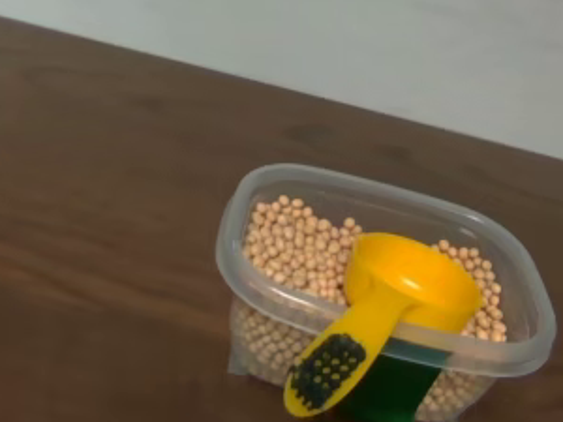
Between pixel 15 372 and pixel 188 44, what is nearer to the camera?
pixel 15 372

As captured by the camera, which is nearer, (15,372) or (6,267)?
(15,372)

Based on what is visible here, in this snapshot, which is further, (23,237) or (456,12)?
(456,12)

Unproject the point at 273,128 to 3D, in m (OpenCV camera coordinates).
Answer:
(-0.008, -0.073, 0.534)

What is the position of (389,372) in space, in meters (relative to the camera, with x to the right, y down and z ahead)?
(0.047, 0.071, 0.276)

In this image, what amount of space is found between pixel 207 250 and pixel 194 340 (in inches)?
2.87

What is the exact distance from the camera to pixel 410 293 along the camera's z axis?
28.8cm

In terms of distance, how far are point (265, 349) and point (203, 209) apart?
0.149 meters

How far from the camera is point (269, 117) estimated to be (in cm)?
55.0

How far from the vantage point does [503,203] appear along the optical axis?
1.762 ft

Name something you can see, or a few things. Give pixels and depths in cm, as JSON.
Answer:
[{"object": "bright yellow plastic scoop", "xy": [387, 306], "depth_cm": 26.4}]

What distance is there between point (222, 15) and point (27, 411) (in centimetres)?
42.8

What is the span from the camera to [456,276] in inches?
12.15

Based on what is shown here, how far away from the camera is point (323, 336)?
9.58 inches

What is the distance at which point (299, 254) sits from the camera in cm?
31.6

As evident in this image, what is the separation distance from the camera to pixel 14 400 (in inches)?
10.63

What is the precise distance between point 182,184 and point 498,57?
0.353 metres

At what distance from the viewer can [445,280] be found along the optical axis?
30.3 centimetres
